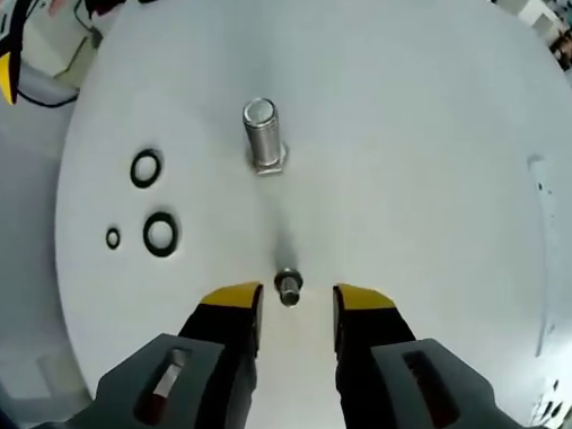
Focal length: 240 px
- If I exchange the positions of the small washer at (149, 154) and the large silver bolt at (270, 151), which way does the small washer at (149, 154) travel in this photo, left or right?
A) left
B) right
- B)
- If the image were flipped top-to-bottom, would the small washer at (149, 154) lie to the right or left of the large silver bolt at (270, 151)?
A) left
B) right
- A)
